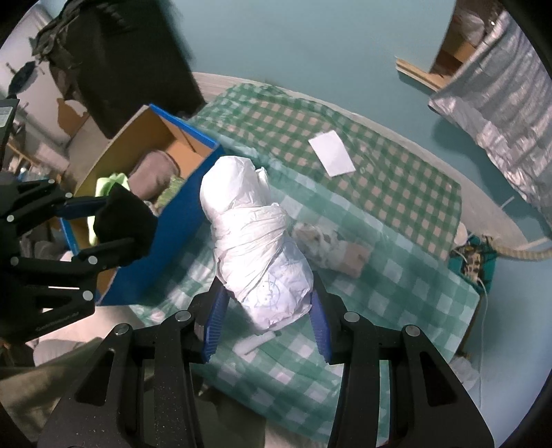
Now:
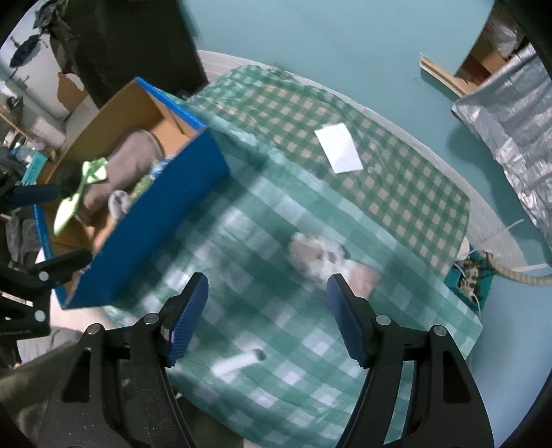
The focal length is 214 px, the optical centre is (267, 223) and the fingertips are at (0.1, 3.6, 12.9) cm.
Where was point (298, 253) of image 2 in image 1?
[300, 238]
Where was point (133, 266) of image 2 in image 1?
[159, 267]
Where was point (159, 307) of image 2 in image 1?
[187, 301]
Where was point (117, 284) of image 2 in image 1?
[143, 284]
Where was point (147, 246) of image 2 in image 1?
[172, 246]
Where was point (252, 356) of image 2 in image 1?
[268, 334]
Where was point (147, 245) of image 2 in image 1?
[173, 245]
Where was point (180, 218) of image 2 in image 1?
[199, 221]
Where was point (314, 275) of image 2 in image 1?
[314, 255]
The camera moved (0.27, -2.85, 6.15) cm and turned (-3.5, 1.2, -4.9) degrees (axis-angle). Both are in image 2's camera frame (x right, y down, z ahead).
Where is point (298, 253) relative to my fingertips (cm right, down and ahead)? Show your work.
Match in image 1: (300, 238)
Lens distortion: small
With the camera's turn undone = (300, 238) rotated by (3.5, -1.2, 4.9) degrees = (295, 227)
Shift in y = 227 − 253 = -26 px
Pixels from centre = 227 − 223 = 4 px
Depth = (focal length × move down − pixels from centre × move ahead) / shift = (214 × (-2.85) − 4 × 6.15) / (-26) = (-609.9 − 24.6) / (-26) = -634.5 / (-26) = 24.4 cm
Right of the camera = (x − centre x) × depth / focal length = (298 − 267) × 24.4 / 214 = 3.5 cm
Down from the camera = (y − centre y) × depth / focal length = (253 − 223) × 24.4 / 214 = 3.4 cm
Offset = (right, down, depth) − fingertips = (3.5, 3.4, 24.4) − (0.1, 3.6, 12.9) = (3.4, -0.2, 11.5) cm
Between the fingers? no
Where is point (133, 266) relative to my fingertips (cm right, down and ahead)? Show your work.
Match in image 1: (159, 267)
Lens distortion: too large to triangulate
Depth by eye ≈ 26.5 cm
Right of the camera ≈ -19.8 cm
Down from the camera ≈ 6.4 cm
Offset = (right, down, depth) − fingertips = (-19.8, 6.4, 26.5) − (0.1, 3.6, 12.9) = (-19.9, 2.8, 13.6) cm
Between the fingers? no
